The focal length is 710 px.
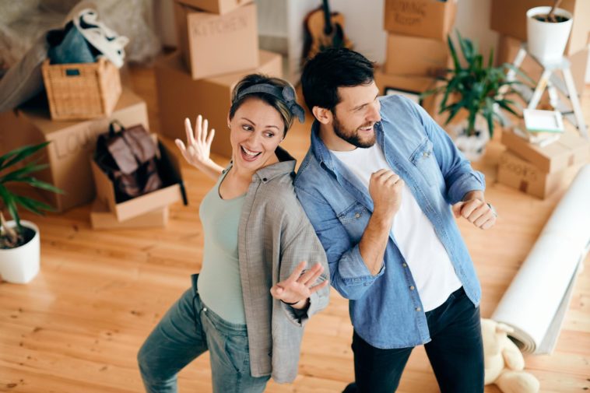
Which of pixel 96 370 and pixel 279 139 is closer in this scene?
pixel 279 139

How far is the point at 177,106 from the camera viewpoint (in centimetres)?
418

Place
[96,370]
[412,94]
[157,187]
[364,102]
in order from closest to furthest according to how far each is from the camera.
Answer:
[364,102] < [96,370] < [157,187] < [412,94]

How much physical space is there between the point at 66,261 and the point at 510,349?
203cm

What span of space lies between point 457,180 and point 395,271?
309 millimetres

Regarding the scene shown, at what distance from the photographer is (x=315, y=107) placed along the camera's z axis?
5.58ft

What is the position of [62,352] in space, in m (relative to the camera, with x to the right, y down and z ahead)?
(-0.92, 0.62, 2.82)

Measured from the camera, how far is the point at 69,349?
284 centimetres

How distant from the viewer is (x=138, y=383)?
2.67 m

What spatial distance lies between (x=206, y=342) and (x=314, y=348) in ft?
3.04

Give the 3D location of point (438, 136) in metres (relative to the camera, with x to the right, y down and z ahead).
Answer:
(0.39, -0.16, 1.94)

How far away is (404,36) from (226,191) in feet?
8.56

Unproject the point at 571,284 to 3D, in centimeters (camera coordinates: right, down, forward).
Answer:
(115, 37, 296)

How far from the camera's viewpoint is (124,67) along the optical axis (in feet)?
15.7

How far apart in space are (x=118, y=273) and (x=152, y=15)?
248cm

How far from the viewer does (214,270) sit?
6.02 feet

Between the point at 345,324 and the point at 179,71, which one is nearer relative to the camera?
the point at 345,324

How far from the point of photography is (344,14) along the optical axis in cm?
484

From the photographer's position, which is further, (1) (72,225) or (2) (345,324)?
(1) (72,225)

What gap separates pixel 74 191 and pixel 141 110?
21.3 inches

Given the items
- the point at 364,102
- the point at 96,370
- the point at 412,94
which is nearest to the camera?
the point at 364,102

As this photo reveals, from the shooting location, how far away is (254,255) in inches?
67.7

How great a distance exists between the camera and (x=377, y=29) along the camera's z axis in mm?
4805
